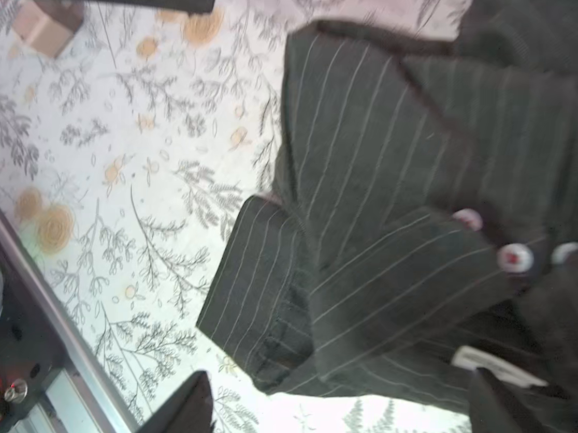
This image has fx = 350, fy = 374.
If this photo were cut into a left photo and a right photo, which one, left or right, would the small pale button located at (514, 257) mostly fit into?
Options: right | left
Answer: right
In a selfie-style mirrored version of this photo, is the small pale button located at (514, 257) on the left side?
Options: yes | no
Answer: yes
